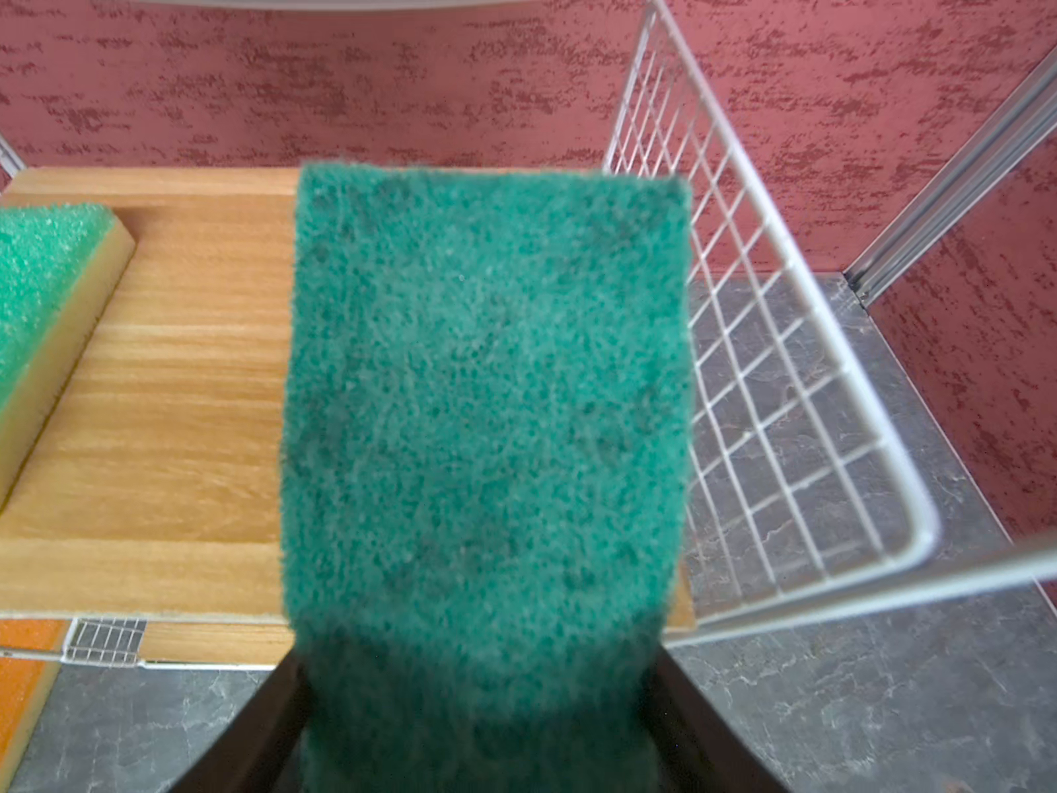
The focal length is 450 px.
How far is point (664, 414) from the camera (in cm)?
7.0
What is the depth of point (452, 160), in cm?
43.0
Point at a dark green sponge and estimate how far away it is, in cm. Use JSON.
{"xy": [481, 384], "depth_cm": 7.1}
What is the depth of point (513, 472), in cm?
6.9
